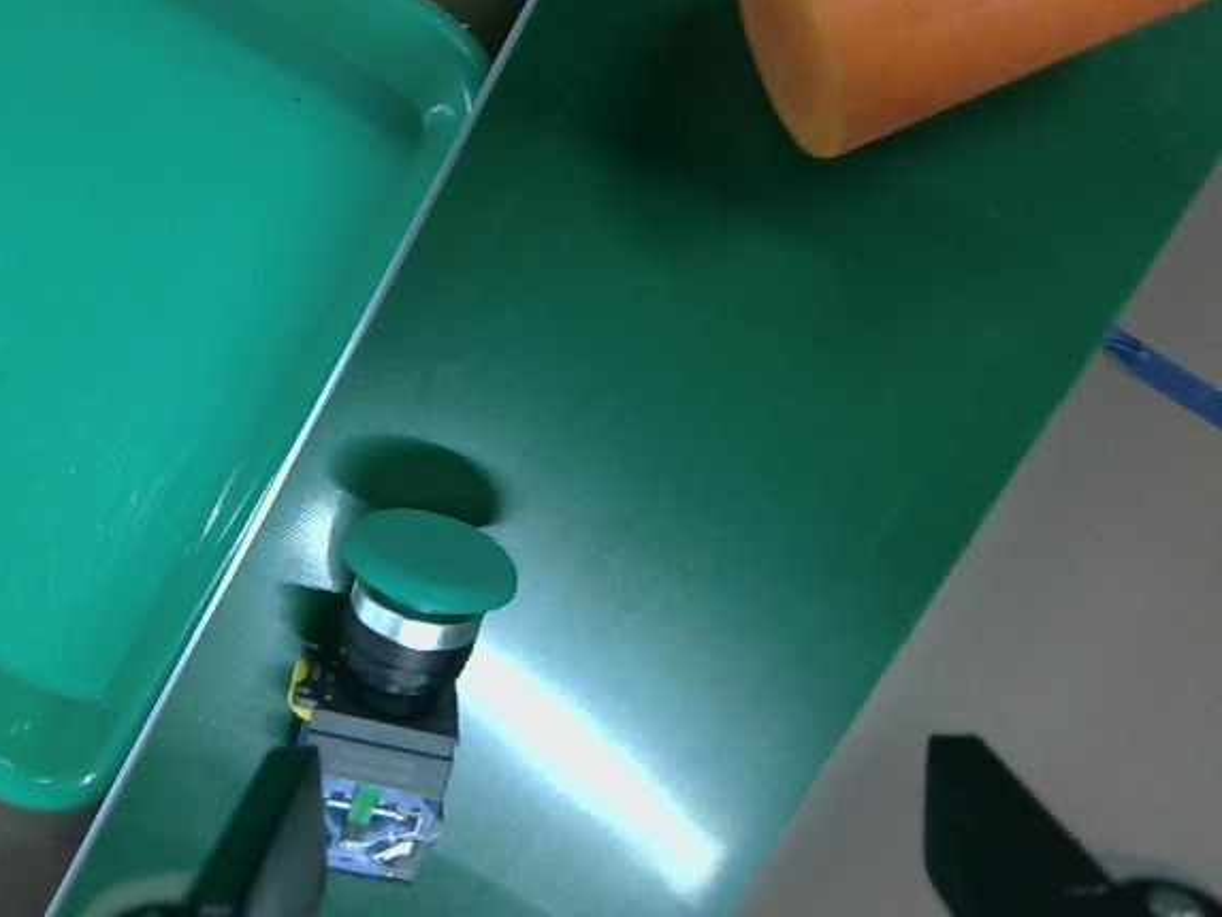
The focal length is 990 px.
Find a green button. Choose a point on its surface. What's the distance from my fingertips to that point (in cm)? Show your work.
Where the fingertips would meet: at (616, 762), depth ≈ 16.0 cm
Green button: at (423, 559), depth ≈ 21.4 cm
Ahead = object depth − fingertip depth = 21.4 − 16.0 = 5.4 cm
Right of the fingertips ≈ -3.8 cm
Down from the fingertips ≈ -2.4 cm
Distance = √(ahead² + right² + down²) = √(5.4² + (-3.8)² + (-2.4)²) = 7.0 cm
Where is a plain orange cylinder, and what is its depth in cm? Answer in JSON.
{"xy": [892, 5], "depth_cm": 16.9}
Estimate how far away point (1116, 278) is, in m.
0.224
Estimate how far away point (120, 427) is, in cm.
28.6
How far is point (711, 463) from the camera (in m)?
0.229
